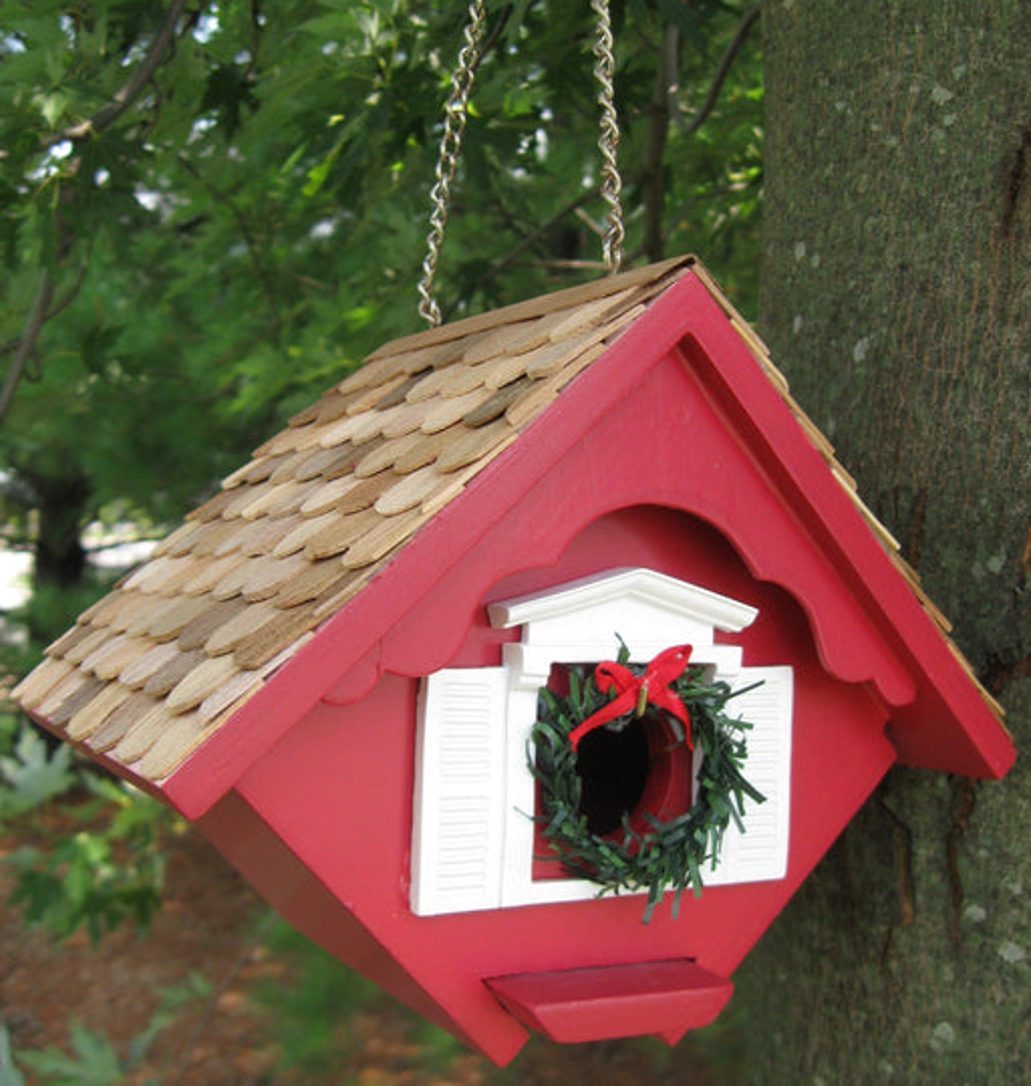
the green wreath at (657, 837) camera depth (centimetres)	50
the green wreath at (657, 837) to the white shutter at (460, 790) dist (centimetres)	6
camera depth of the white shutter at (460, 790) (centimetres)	49
